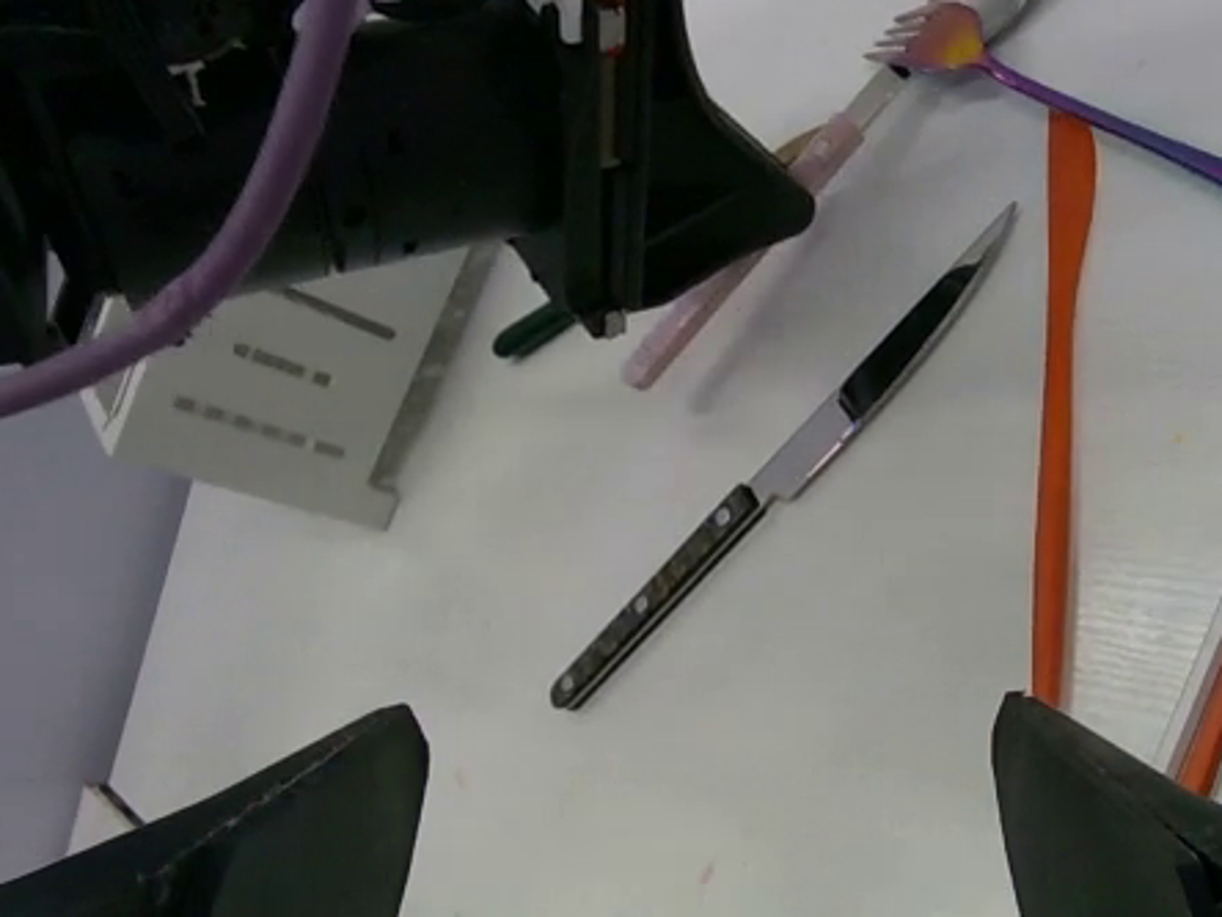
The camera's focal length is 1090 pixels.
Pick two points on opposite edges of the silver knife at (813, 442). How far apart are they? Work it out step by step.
Real span ≈ 21.8 cm
Endpoints: (560, 705), (1000, 250)
Apparent span = √((1000 - 560)² + (705 - 250)²) = 633 px
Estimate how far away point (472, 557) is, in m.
0.48
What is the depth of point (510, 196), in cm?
27.1
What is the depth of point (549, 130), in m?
0.27
